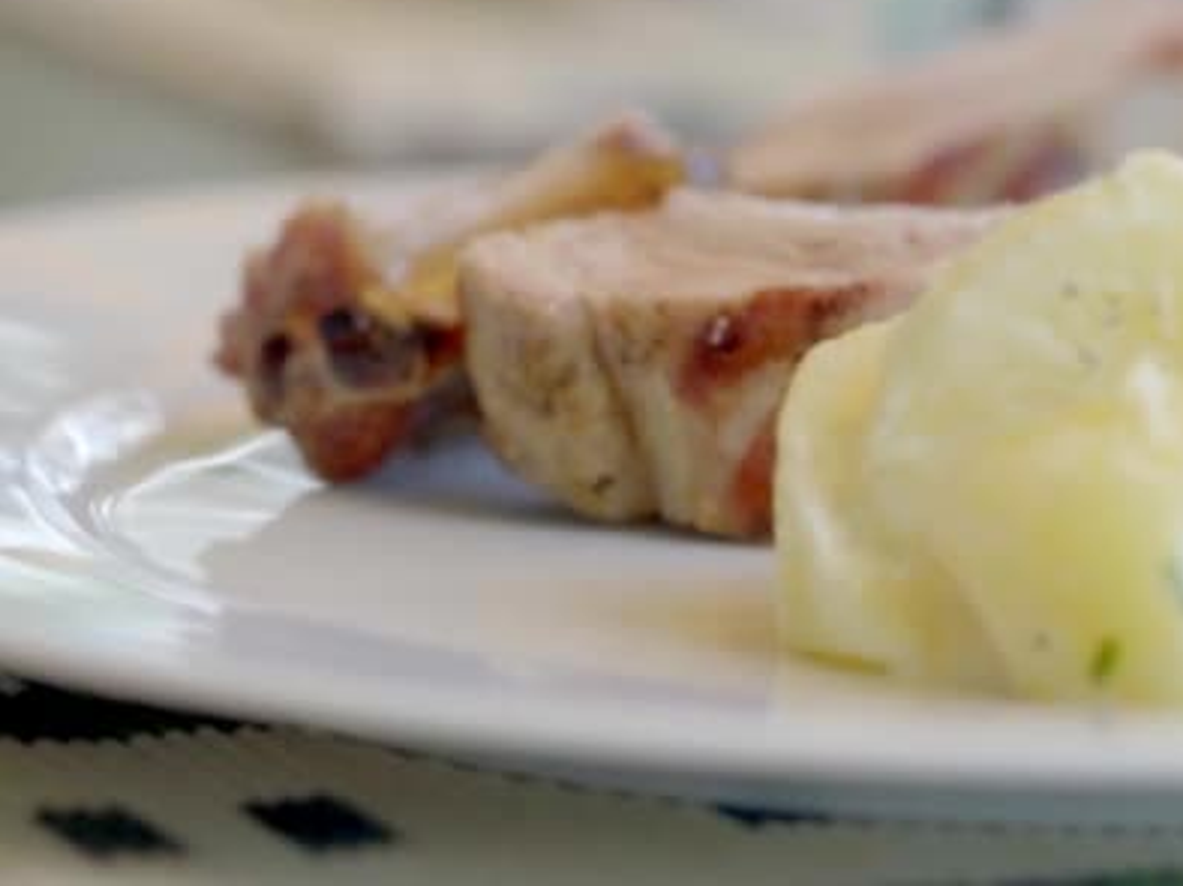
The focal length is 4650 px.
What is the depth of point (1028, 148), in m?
0.646
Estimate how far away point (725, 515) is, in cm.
52.1
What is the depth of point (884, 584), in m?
0.448
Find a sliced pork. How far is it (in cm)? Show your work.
Pixel: (677, 340)
Edges: (484, 418), (995, 214)
Apparent size = √((995 − 484)² + (418 − 214)²) = 550 px
Real size ≈ 6.2 cm
Depth = focal length × real size / apparent size = 4650 × 6.2 / 550 = 52.4 cm
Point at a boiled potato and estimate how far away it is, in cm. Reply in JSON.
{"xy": [1115, 455], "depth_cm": 42.8}
